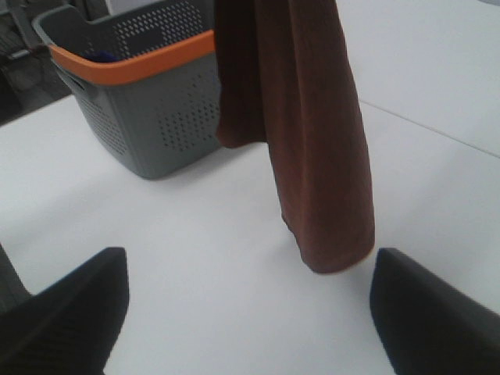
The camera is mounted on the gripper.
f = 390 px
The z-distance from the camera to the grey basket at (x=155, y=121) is 44.2 centimetres.
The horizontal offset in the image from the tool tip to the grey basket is 10.0 centimetres to the left.
